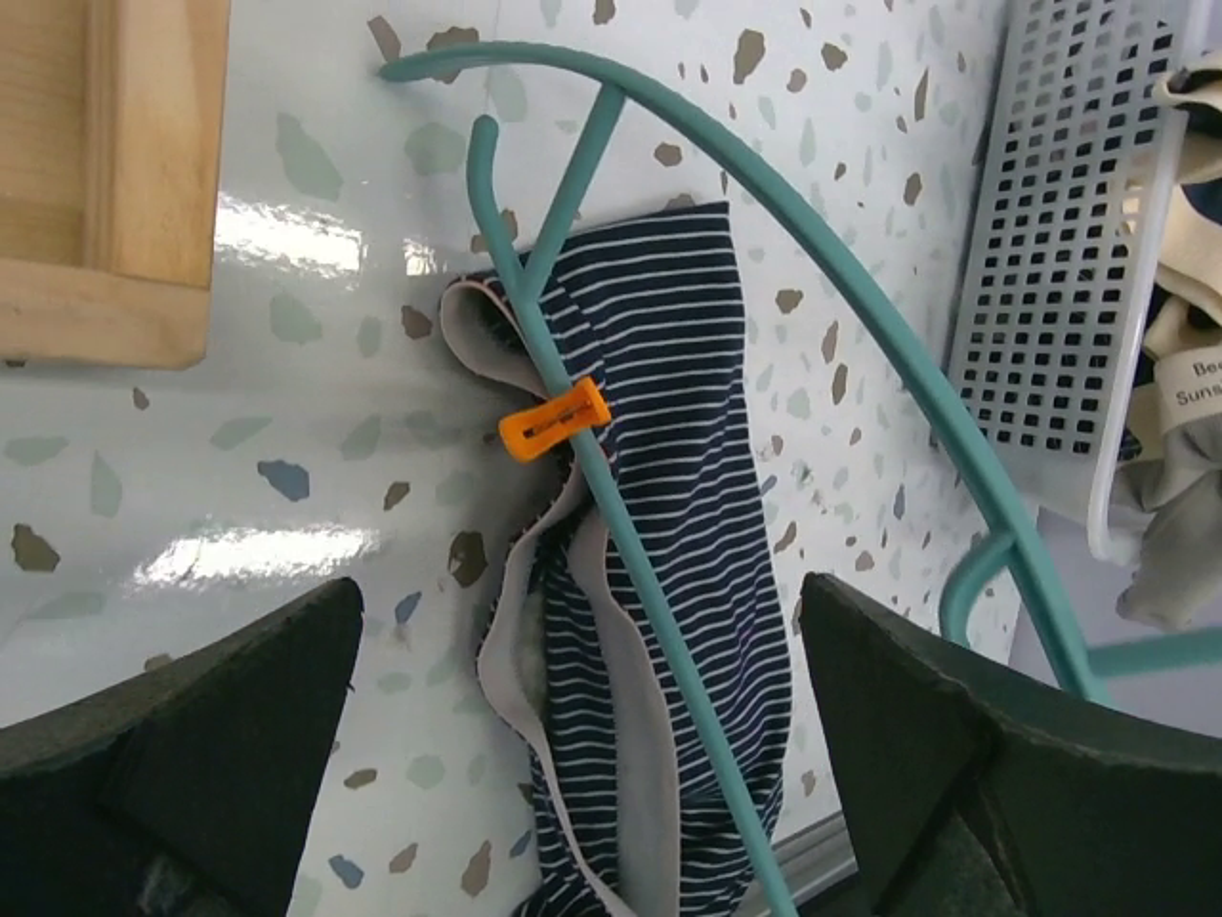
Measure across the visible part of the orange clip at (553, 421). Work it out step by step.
Actual span ≈ 2.7 cm
Edge pixels: (507, 445), (601, 397)
Apparent span = √((601 - 507)² + (445 - 397)²) = 106 px
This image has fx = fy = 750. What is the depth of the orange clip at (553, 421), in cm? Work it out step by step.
Depth = focal length · actual span / apparent span = 750 · 2.7 / 106 = 19.1 cm
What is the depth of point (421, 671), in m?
0.239
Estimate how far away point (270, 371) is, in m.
0.194
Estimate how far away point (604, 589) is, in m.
0.233
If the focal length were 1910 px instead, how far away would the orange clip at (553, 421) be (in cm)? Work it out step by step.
Depth = focal length · actual span / apparent span = 1910 · 2.7 / 106 = 48.7 cm
